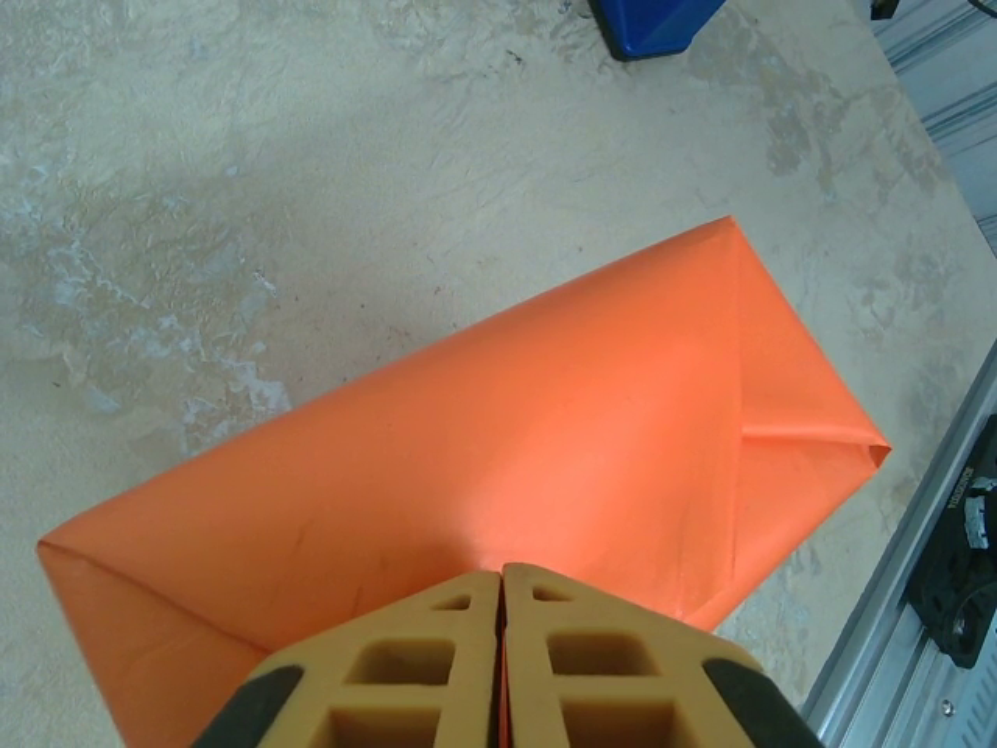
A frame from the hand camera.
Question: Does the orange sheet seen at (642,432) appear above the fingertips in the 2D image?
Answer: yes

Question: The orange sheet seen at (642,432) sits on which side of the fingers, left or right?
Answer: right

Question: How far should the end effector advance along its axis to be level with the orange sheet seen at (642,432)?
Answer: 0.024 metres

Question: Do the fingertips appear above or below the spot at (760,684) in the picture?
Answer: above

